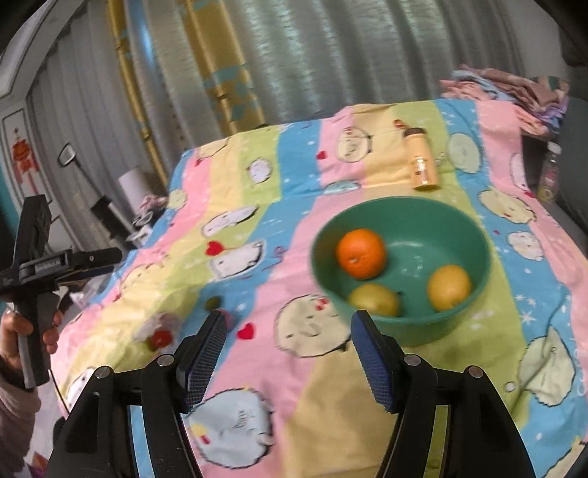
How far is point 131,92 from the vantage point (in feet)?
3.041

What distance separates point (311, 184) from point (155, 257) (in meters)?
0.474

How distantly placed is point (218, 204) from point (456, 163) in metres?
0.706

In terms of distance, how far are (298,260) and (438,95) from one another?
3.409ft

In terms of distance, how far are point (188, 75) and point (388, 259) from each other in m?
1.270

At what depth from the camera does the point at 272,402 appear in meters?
0.186

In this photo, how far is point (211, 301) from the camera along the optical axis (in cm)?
34.5

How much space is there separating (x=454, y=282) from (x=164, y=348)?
0.382 meters

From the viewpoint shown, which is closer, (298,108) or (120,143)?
(298,108)

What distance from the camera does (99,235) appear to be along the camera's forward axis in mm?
1595

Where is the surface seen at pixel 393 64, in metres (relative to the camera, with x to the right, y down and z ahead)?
(0.430, -0.761, 0.741)

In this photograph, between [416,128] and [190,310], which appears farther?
[416,128]

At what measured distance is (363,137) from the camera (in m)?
0.542

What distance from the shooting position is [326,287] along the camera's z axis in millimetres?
251

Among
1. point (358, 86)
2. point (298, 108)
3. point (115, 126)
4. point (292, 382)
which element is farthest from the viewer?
point (115, 126)

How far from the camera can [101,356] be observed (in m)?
0.286

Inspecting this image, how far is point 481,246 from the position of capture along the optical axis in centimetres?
19.8

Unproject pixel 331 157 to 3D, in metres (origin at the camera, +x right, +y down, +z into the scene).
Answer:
(0.096, -0.210, 0.577)

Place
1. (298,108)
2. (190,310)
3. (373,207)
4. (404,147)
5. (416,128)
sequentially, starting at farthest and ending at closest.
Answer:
(298,108) → (404,147) → (416,128) → (190,310) → (373,207)

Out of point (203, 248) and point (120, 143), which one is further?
point (120, 143)

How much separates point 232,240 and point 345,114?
0.423 meters

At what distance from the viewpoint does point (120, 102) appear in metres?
1.005

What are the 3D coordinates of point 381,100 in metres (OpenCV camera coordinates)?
(0.395, -0.629, 0.871)
